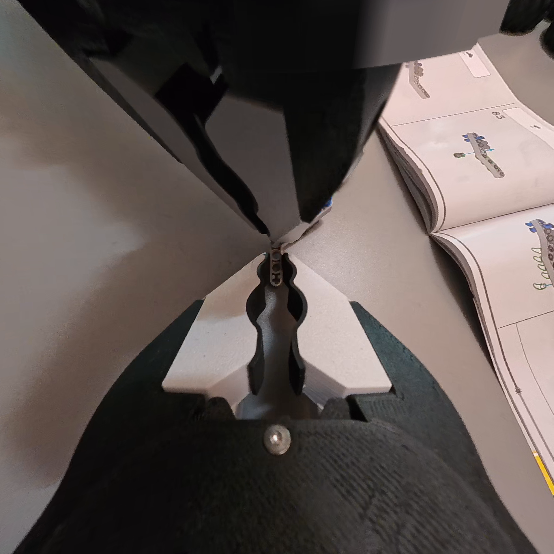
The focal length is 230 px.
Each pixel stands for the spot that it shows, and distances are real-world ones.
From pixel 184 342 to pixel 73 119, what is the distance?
219 millimetres

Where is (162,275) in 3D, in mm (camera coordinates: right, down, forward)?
(-74, -1, 150)

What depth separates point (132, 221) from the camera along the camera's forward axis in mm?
160

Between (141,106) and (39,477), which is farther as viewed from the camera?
(39,477)

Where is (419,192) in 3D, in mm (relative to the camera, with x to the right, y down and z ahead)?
(101, -60, 164)

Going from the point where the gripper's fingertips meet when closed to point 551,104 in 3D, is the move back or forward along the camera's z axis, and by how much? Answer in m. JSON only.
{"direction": "forward", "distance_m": 0.046}

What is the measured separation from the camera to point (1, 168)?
167mm

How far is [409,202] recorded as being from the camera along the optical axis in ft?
0.557

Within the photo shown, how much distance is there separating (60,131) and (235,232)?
159 millimetres

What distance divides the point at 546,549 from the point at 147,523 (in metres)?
0.200

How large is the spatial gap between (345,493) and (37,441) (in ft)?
0.553

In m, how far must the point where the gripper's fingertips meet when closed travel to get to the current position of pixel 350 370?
0.097

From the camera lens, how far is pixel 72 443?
0.124 meters

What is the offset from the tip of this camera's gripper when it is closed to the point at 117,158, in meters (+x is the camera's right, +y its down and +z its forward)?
(-0.119, -0.074, 0.020)

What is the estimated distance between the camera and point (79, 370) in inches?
5.26

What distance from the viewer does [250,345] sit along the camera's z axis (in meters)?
0.075

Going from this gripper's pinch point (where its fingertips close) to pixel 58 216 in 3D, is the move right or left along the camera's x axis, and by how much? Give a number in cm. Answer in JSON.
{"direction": "left", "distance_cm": 14.9}

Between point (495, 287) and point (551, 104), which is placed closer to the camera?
point (495, 287)

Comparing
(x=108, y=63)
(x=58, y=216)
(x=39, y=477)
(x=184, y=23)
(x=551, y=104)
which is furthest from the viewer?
(x=551, y=104)

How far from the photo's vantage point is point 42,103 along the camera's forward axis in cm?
18.4

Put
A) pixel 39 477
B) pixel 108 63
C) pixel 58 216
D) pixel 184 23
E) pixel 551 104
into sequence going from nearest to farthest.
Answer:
pixel 184 23, pixel 108 63, pixel 39 477, pixel 58 216, pixel 551 104

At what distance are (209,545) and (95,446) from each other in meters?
0.033

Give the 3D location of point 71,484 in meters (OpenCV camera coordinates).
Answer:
(-0.041, 0.041, 0.046)

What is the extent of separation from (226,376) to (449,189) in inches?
6.96

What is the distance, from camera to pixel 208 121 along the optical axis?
0.179ft

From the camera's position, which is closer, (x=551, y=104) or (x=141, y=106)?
(x=141, y=106)

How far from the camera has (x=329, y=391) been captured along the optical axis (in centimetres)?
6.6
